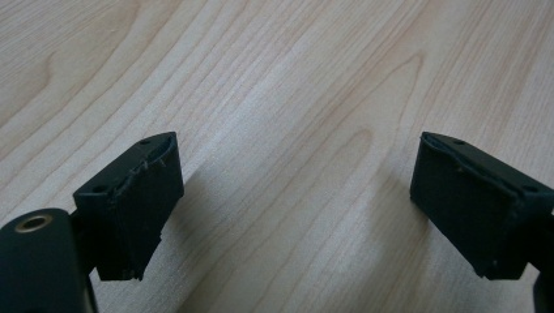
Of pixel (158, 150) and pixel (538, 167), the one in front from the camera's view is pixel (158, 150).
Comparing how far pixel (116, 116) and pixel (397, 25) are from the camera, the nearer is pixel (116, 116).
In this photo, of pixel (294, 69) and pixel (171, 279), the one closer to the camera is pixel (171, 279).
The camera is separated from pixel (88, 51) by 12.7 cm.
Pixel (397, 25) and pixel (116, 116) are 13.1 cm apart.
